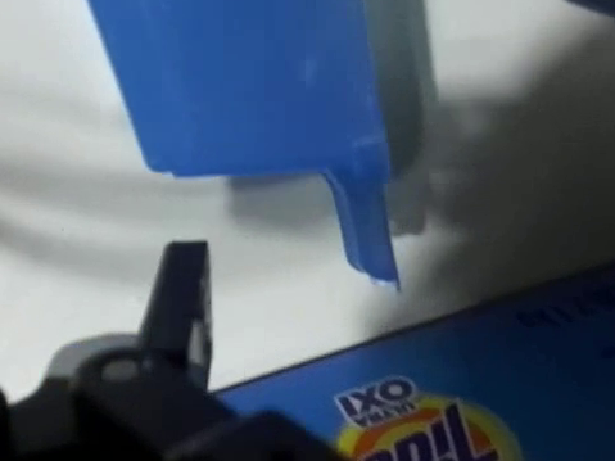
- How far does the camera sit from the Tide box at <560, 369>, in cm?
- I'd say 26.7 cm.
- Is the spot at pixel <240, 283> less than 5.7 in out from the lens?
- no
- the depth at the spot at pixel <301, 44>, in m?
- The camera is 0.163 m from the spot at pixel <301, 44>.
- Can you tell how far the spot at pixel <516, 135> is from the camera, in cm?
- That's 26.4 cm.
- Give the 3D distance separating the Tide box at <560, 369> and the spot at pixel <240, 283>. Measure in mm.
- 92 mm
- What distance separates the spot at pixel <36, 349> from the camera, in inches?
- I'd estimate 9.6 in.
